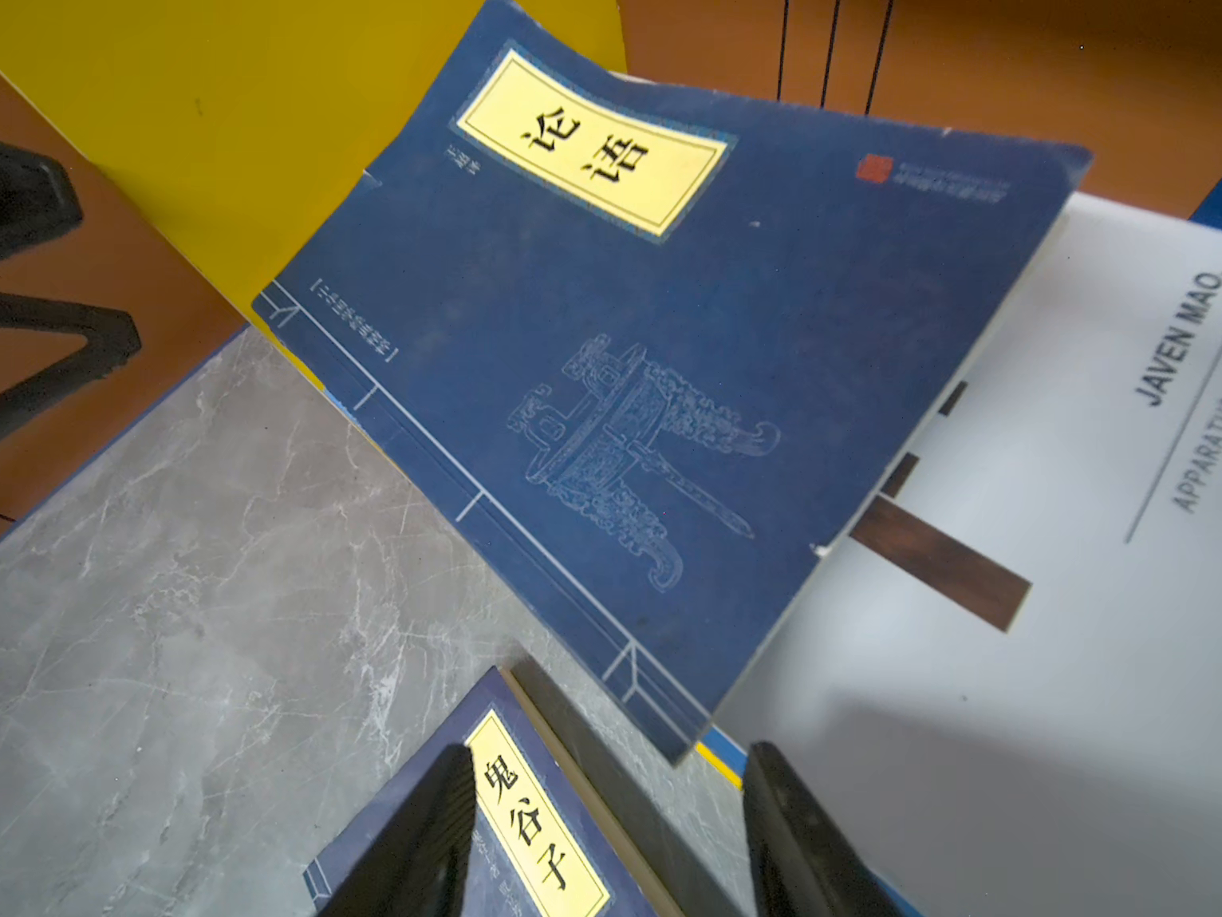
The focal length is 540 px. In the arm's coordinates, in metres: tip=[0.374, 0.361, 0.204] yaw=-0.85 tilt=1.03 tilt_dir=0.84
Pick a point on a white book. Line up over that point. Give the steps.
White book: pixel (1101, 579)
Spot straight below the gripper: (679, 796)
Error right in the image ≈ 0.102 m
Error up in the image ≈ 0.031 m
Image right, in the arm's axes = (cos(yaw), sin(yaw)) = (cos(-0.85), sin(-0.85)) = (0.660, -0.751)
Image up, in the arm's axes = (-sin(yaw), cos(yaw)) = (0.751, 0.660)
Move = error right · image right + error up · image up = 0.102 · (0.660, -0.751) + 0.031 · (0.751, 0.660) = (0.091, -0.056) m
New position = tip + move = (0.374, 0.361) + (0.091, -0.056) = (0.465, 0.305) m
Length of the move = √(0.091² + (-0.056)²) = 0.107 m
Lined up already (within 0.02 m)? 0.107 ≥ 0.02, so no
